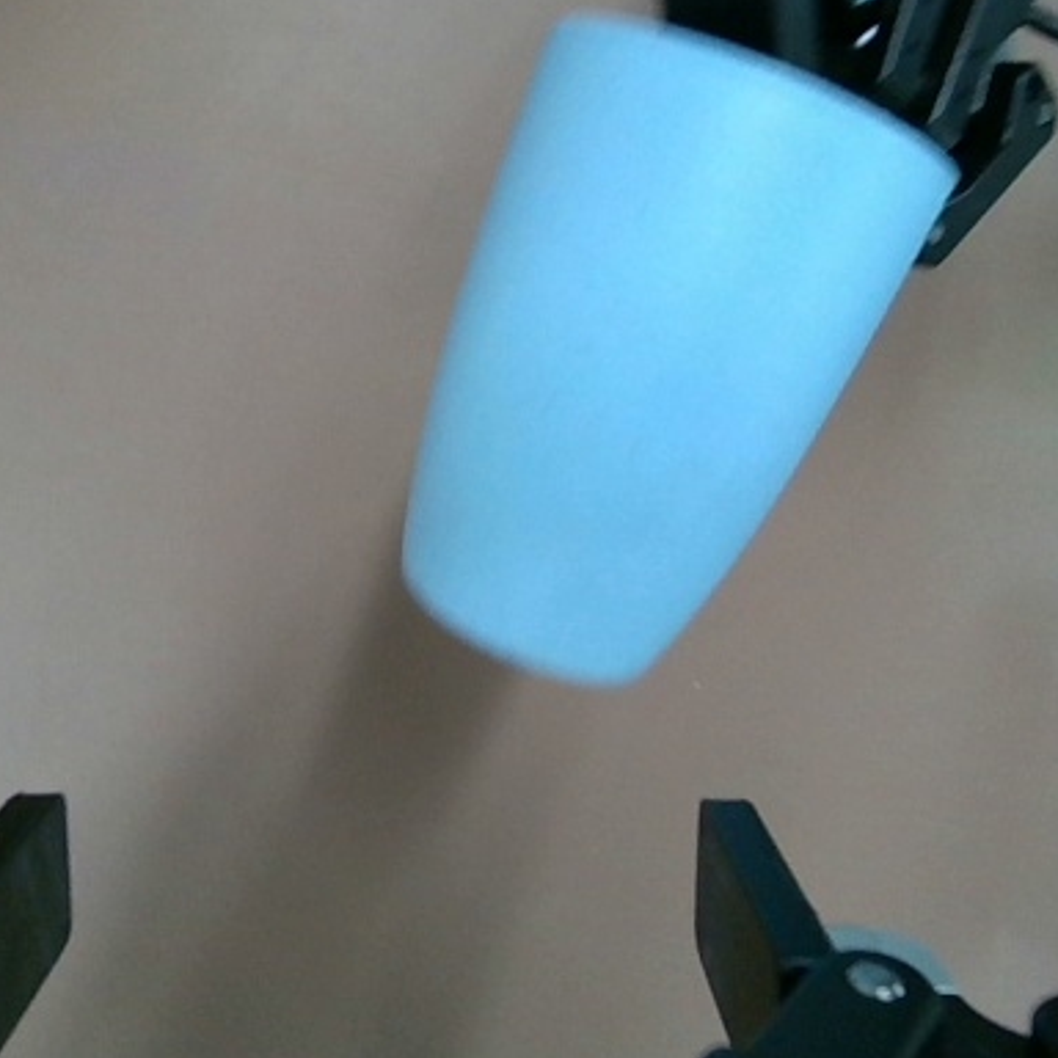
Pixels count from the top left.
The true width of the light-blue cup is 8.1 centimetres.
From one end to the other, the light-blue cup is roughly 13.4 centimetres.
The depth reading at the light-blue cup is 20.0 centimetres.
